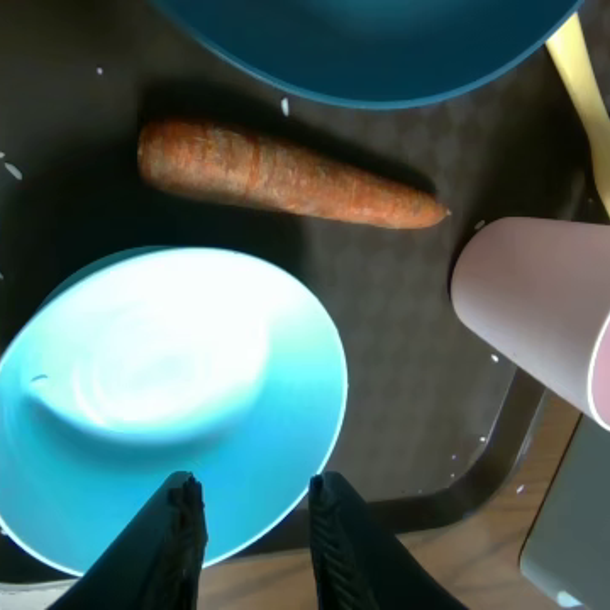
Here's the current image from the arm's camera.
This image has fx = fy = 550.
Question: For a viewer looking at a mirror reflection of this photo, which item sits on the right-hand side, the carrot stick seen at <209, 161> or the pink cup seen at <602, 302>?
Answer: the carrot stick

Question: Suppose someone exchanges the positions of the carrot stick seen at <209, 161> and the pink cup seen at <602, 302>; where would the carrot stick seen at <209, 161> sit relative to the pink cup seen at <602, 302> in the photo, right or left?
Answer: right

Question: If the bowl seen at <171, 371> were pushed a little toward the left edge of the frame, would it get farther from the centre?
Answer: yes

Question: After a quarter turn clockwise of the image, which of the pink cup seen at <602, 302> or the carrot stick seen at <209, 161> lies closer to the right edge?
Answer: the carrot stick

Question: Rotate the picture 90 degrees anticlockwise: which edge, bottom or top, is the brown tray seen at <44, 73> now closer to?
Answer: bottom

